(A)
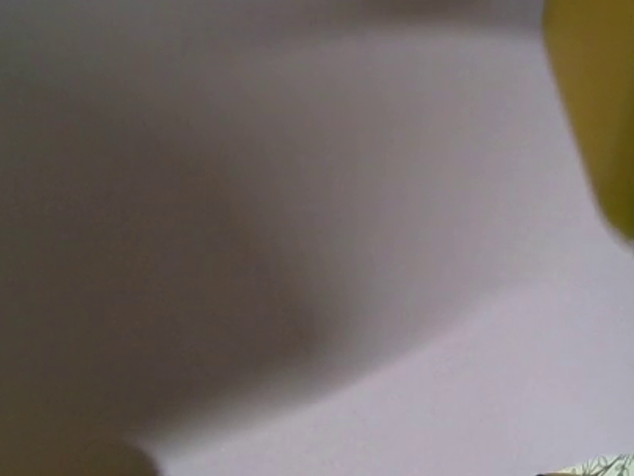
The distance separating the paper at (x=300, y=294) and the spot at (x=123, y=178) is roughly 0.033m.
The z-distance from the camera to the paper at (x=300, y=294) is 0.097m.
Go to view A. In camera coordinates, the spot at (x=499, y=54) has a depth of 0.107m.
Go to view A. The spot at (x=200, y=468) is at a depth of 0.094m.
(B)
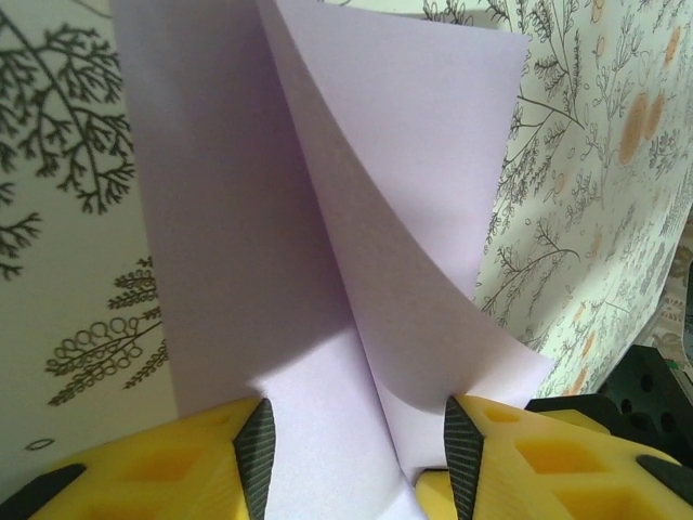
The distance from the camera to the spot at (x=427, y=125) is 0.101m.
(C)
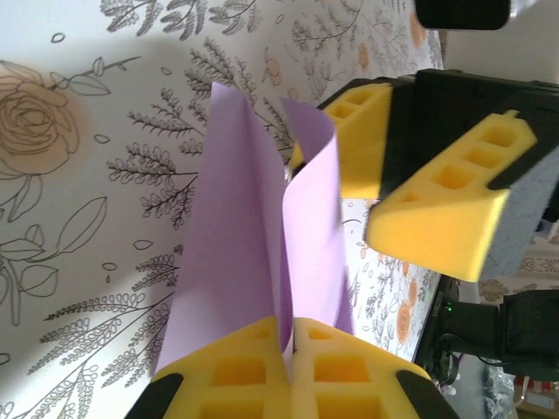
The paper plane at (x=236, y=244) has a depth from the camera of 0.140m.
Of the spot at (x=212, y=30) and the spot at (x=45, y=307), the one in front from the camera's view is the spot at (x=45, y=307).
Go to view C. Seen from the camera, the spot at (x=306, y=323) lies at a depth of 0.085m.
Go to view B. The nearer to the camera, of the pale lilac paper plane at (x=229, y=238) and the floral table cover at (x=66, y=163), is the floral table cover.
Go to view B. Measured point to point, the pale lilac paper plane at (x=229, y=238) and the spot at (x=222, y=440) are 0.034m apart.
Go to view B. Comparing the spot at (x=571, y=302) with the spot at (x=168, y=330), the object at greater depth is the spot at (x=571, y=302).
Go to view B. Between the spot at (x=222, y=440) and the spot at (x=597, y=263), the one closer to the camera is the spot at (x=222, y=440).
